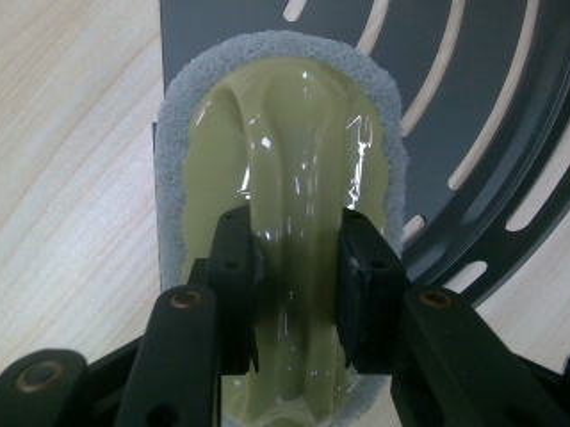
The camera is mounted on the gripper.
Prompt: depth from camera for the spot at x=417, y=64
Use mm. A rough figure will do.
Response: about 203 mm

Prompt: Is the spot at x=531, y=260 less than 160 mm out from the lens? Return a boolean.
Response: false

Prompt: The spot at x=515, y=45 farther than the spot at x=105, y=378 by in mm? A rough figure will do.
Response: about 147 mm

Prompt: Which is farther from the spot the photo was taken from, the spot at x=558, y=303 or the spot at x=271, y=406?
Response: the spot at x=558, y=303

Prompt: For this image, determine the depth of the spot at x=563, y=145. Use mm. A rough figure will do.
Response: about 223 mm

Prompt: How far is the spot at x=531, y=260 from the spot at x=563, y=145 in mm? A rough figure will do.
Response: about 66 mm

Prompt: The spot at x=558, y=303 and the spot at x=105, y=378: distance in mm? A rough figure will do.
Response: about 252 mm

